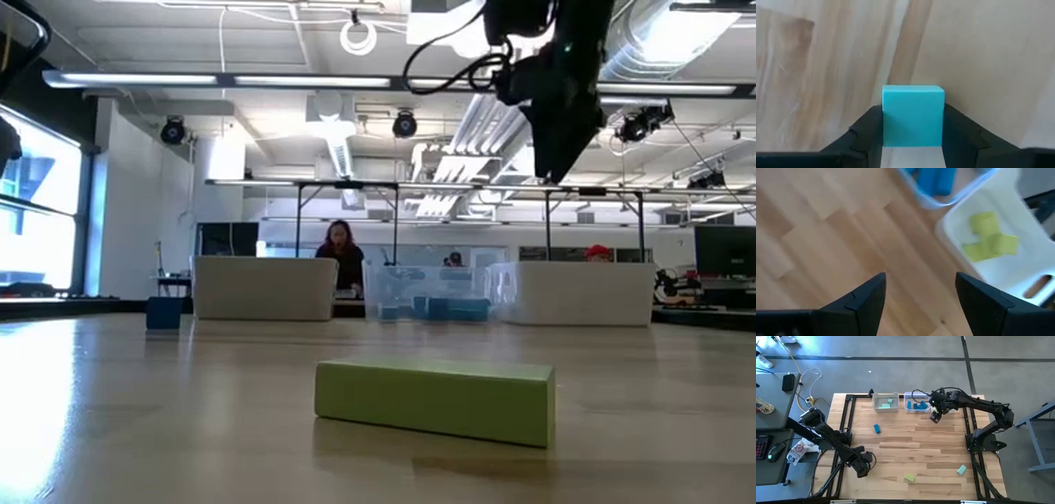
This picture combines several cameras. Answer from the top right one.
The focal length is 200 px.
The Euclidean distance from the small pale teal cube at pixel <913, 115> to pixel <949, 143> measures 1.9 centimetres.
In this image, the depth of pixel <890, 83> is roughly 9.8 centimetres.
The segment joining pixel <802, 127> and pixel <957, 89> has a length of 8.2 centimetres.
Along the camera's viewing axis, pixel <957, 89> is 10.1 centimetres out.
